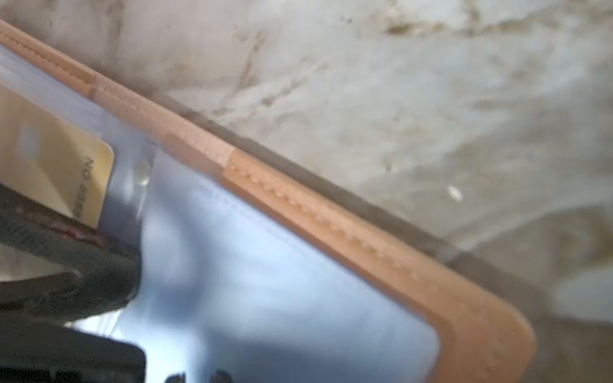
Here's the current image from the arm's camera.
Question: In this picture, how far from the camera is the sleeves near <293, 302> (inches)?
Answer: Approximately 3.6 in

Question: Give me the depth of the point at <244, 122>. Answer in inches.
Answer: Approximately 3.7 in

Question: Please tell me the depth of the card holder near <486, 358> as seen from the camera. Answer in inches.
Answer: Approximately 3.2 in

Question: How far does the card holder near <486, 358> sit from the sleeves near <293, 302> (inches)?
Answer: Approximately 1.3 in

